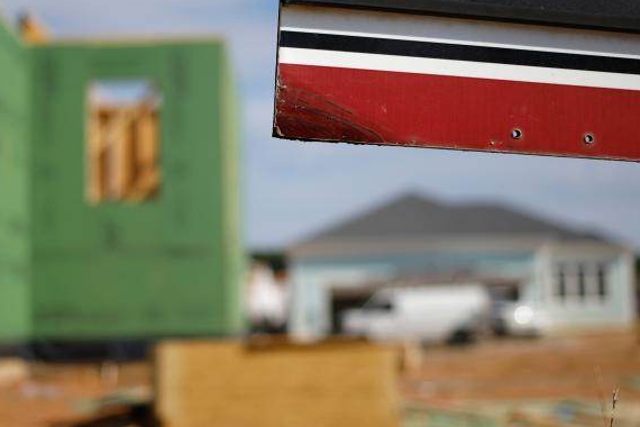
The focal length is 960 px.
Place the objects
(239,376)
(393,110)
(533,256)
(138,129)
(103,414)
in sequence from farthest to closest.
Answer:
(533,256) > (138,129) > (103,414) > (239,376) > (393,110)

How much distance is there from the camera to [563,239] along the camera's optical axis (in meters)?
42.2

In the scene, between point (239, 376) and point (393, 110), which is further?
point (239, 376)

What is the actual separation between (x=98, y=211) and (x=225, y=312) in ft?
10.6

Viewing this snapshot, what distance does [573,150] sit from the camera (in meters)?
2.12

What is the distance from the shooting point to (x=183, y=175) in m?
19.1

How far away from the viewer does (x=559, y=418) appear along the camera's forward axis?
35.1ft

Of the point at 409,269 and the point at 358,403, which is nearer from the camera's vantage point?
the point at 358,403

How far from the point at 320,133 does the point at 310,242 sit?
37.1 meters

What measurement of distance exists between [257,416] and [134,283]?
35.4ft

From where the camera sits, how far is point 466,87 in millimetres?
2072

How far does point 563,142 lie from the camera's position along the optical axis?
2114 mm

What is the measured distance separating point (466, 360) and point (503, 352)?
2999 mm

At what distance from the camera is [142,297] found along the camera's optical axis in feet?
62.1

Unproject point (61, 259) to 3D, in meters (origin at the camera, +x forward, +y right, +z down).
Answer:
(18.90, -5.16, 0.91)

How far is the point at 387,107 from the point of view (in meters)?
2.02

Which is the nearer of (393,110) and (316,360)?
(393,110)

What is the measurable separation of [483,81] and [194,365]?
6.96m

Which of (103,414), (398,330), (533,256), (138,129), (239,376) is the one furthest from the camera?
(533,256)

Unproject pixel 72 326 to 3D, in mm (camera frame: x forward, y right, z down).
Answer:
(18846, -4911, 2238)

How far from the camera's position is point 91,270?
18.8 metres

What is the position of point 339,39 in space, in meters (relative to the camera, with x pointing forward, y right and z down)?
(2.00, 0.04, -0.36)

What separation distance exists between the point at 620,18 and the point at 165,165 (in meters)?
17.5
